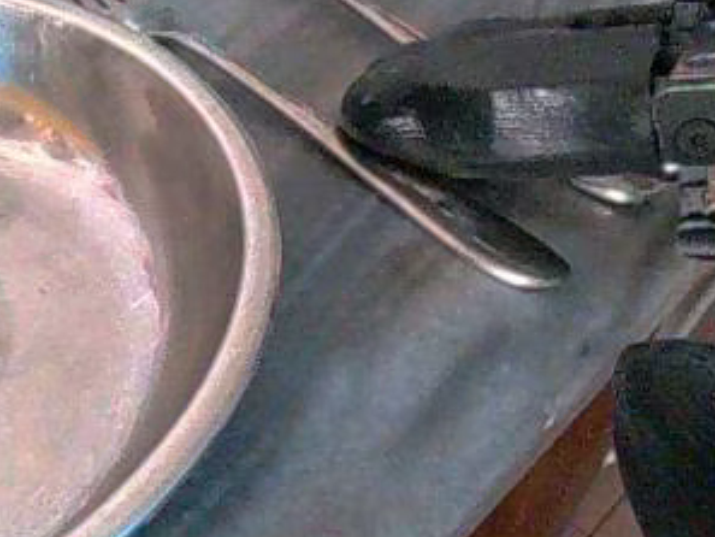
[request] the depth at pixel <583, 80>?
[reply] approx. 18.1 centimeters
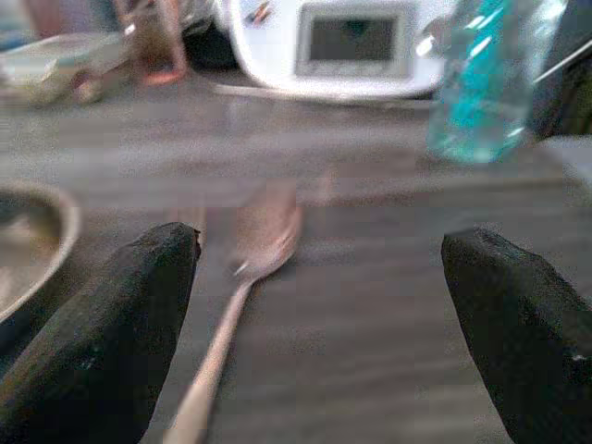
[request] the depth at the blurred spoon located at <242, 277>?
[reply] approx. 19.9 centimeters
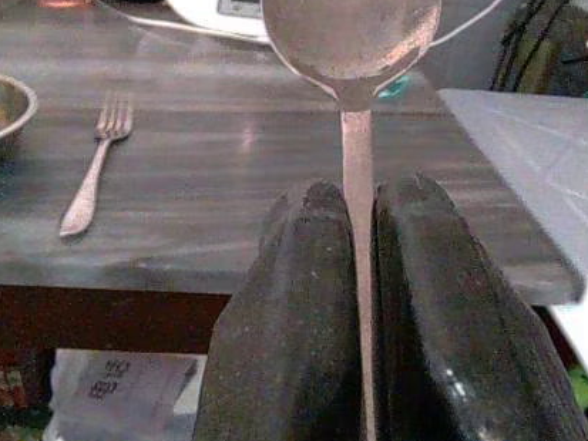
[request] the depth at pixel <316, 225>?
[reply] approx. 7.6 centimeters
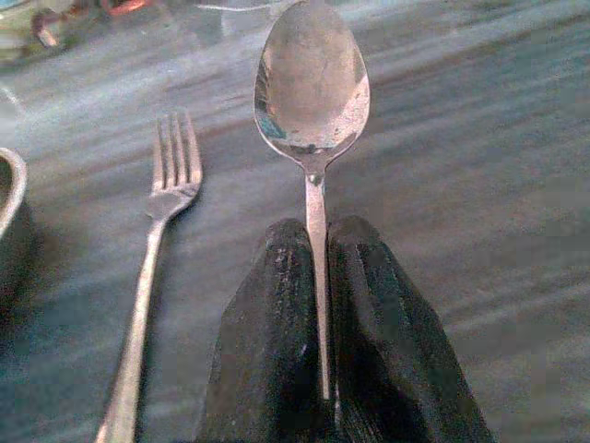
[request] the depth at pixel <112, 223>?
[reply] approx. 15.6 centimeters
